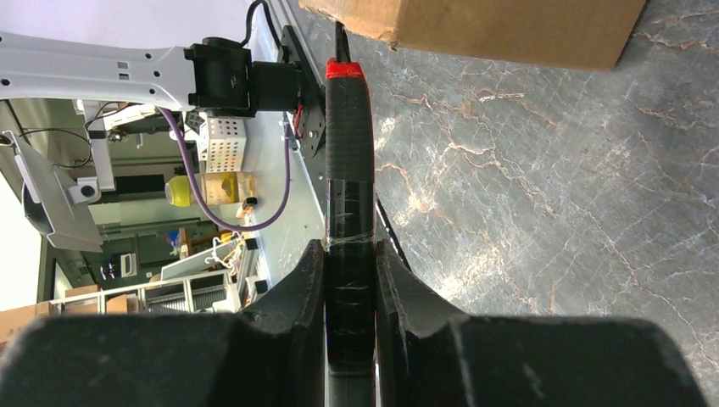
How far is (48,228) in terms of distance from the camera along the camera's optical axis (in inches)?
23.00

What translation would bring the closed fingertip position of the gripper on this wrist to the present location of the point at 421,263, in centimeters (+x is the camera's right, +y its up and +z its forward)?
(5.5, -3.2, 15.8)

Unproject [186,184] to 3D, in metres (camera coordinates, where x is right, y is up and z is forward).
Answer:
(-0.356, 0.042, 0.762)

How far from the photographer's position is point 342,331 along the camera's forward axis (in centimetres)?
11.7

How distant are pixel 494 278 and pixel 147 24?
73.1 centimetres

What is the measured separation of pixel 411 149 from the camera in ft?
0.997

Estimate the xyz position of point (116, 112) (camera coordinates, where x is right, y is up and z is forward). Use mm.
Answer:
(-483, 185, 728)

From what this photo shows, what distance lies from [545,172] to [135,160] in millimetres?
5242

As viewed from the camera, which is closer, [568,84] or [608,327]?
[608,327]

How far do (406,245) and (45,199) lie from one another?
0.631 metres

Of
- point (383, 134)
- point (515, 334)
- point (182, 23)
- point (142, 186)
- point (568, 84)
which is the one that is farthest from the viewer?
point (142, 186)

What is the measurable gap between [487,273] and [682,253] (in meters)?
0.109

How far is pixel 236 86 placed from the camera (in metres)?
0.425

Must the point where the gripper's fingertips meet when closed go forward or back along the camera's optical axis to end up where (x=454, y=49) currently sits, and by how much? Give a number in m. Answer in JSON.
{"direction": "back", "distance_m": 0.029}

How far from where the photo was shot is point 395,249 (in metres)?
0.340

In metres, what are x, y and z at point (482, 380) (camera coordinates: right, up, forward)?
(0.011, -0.015, 0.031)

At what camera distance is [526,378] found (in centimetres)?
3.1

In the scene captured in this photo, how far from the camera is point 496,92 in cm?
22.2

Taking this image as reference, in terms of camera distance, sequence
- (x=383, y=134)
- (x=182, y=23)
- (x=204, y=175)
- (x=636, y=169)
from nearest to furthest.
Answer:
(x=636, y=169), (x=383, y=134), (x=182, y=23), (x=204, y=175)

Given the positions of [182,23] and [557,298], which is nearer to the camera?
[557,298]

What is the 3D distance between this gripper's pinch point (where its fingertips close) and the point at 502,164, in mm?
124

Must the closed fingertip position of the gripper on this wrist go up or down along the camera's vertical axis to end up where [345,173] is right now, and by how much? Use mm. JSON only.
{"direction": "up", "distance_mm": 27}

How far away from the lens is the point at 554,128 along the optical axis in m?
0.192

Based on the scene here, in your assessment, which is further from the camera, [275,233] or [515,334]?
[275,233]

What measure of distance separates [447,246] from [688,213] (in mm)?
148

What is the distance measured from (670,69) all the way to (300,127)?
0.415 metres

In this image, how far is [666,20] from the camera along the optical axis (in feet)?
0.480
